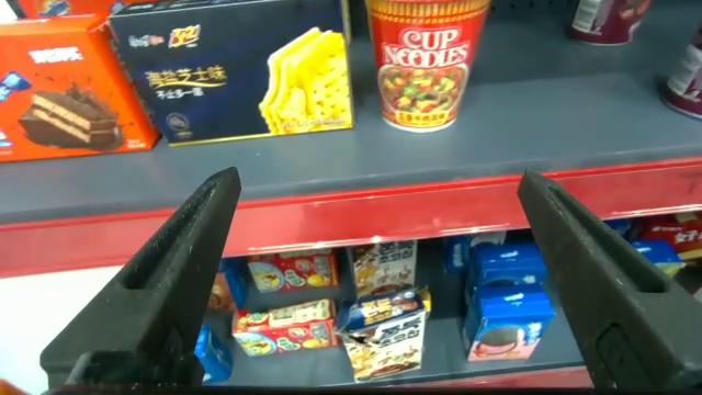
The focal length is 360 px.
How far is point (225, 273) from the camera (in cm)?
60.8
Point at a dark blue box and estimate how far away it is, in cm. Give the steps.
Location: (237, 71)
Edges: (131, 76), (347, 56)
Apparent size = √((347 - 131)² + (76 - 56)²) = 217 px
True size ≈ 16.3 cm
Depth = focal length · true size / apparent size = 360 · 16.3 / 217 = 27.0 cm
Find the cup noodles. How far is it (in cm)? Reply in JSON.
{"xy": [426, 60], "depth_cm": 25.0}
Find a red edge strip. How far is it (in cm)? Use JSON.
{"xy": [383, 214], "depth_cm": 26.2}
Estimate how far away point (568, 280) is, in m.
0.095
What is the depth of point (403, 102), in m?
0.283
